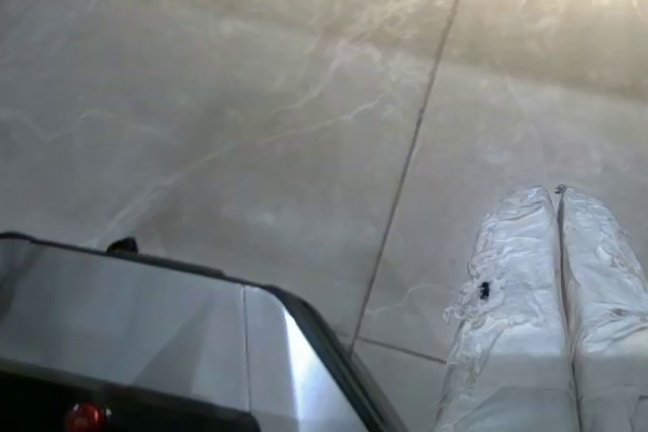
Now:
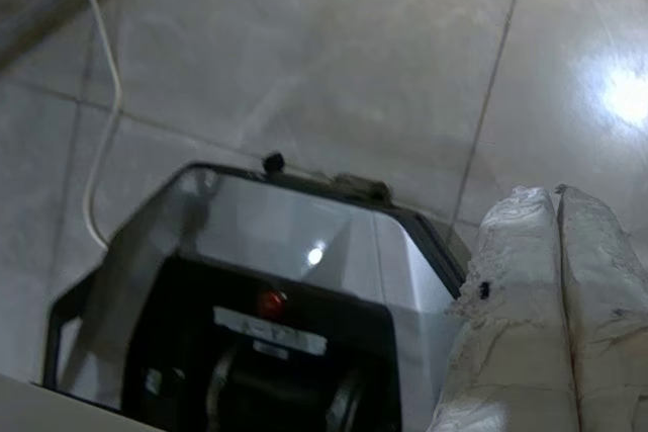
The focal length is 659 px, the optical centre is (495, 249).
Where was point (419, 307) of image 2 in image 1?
[300, 413]
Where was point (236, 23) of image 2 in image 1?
[106, 121]
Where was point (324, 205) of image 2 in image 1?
[176, 281]
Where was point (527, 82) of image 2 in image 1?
[442, 178]
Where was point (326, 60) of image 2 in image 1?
[210, 158]
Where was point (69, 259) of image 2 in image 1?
out of view
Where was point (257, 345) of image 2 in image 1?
out of view
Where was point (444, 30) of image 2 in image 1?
[349, 126]
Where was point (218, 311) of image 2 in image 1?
out of view
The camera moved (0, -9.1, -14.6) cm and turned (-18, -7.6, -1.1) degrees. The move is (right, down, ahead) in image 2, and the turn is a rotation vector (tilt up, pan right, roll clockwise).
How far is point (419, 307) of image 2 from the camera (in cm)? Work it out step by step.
In image 1: (300, 413)
Lens distortion: small
Corrected for the turn = (300, 413) rotated by (18, 7.6, 1.1) degrees = (395, 198)
Parallax in y = 198 - 307 = -109 px
Pixels from centre = 198 - 249 = -51 px
Depth = (focal length * move down - pixels from centre * move ahead) / parallax = (659 * (-9.1) - (-51) * (-14.6)) / (-109) = (-5996.9 - 744.6) / (-109) = -6741.5 / (-109) = 61.8 cm
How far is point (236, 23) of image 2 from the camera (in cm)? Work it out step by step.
In image 1: (106, 121)
Lens distortion: small
Corrected for the turn = (106, 121) rotated by (18, 7.6, 1.1) degrees = (184, -105)
Parallax in y = -105 - 23 = -128 px
Pixels from centre = -105 - 249 = -354 px
Depth = (focal length * move down - pixels from centre * move ahead) / parallax = (659 * (-9.1) - (-354) * (-14.6)) / (-128) = (-5996.9 - 5168.4) / (-128) = -11165.3 / (-128) = 87.2 cm
